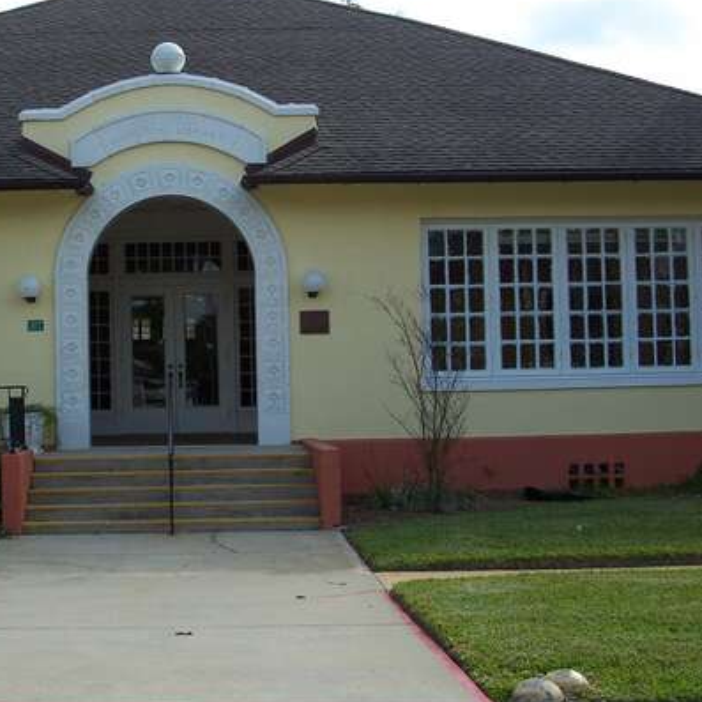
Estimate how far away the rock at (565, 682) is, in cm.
792.7
